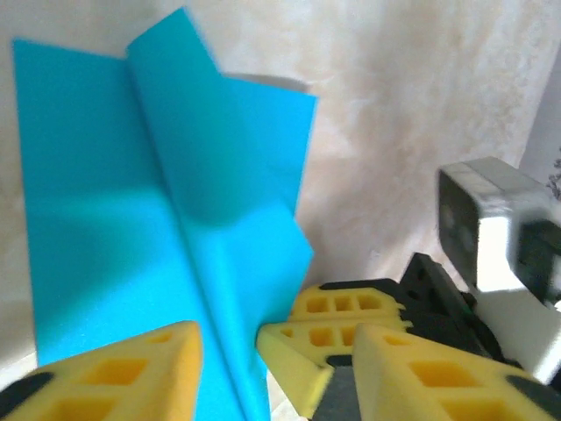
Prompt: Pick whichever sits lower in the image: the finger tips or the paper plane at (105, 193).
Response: the finger tips

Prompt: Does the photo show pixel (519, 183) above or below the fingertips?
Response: above

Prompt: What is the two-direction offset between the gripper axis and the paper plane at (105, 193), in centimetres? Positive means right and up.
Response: -4.6, 3.6

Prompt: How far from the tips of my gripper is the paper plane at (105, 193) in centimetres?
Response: 6.1

